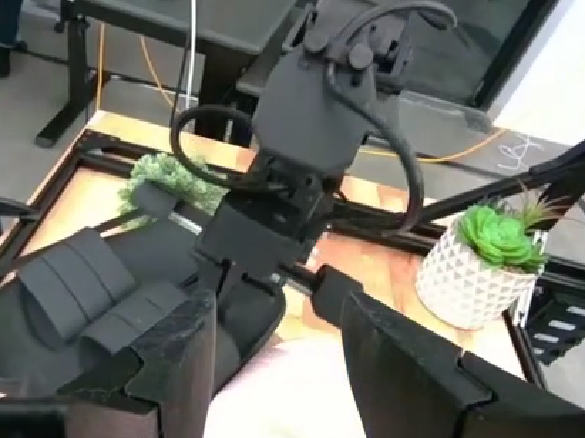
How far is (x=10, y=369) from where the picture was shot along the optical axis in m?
0.293

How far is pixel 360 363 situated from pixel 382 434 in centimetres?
1.4

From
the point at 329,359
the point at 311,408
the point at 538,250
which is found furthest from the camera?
the point at 538,250

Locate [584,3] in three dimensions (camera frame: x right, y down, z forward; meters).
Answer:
(1.861, -1.387, 3.206)

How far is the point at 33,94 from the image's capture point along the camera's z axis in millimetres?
2369

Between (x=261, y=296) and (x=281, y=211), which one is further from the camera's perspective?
(x=261, y=296)

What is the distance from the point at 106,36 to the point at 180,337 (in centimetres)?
327.8

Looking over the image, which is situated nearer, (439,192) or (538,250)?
(538,250)

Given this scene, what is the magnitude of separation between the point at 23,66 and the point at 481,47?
10.639 ft

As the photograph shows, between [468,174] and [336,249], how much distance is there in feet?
8.230

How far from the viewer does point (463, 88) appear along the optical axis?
3858 millimetres

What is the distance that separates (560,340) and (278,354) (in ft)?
2.582

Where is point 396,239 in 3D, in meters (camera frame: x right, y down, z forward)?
(0.174, 0.036, 0.812)

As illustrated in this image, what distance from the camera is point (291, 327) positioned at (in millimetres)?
620

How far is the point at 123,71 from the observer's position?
2.662 metres

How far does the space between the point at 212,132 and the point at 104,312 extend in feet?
2.535

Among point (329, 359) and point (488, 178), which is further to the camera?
point (488, 178)

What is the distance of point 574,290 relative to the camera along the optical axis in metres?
0.826

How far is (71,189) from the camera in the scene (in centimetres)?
68.5

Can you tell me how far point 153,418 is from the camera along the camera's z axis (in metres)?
0.052

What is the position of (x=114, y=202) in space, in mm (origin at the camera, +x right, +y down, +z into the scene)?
(-280, -26, 697)

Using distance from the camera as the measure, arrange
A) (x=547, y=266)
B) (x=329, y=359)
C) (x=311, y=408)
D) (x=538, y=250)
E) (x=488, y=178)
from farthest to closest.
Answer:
(x=488, y=178) → (x=547, y=266) → (x=538, y=250) → (x=329, y=359) → (x=311, y=408)

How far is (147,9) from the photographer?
3.037 feet
